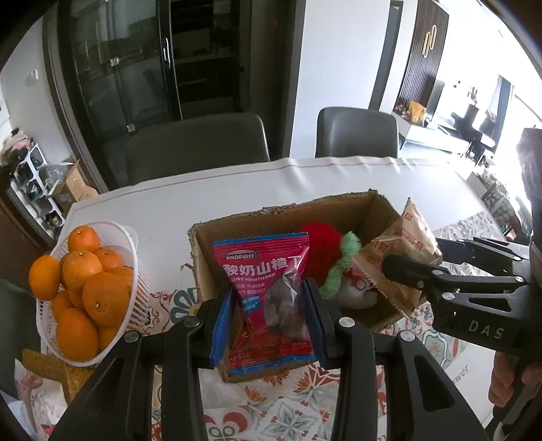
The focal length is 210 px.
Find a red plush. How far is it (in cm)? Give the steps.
Position in the image: (324, 239)
Opposite edges: (319, 222), (324, 282)
Size in pixels = √((324 − 319)² + (282 − 222)²) = 60 px
True size ≈ 6.2 cm
Depth = focal length × true size / size in pixels = 210 × 6.2 / 60 = 21.7 cm
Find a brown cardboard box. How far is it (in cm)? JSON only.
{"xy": [368, 213], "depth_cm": 26.9}
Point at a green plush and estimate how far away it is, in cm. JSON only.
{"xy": [351, 245], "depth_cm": 18.9}
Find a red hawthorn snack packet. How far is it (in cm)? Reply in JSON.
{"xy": [264, 268], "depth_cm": 11.2}
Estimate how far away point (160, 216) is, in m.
0.394
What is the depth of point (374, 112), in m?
0.575
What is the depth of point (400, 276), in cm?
11.6
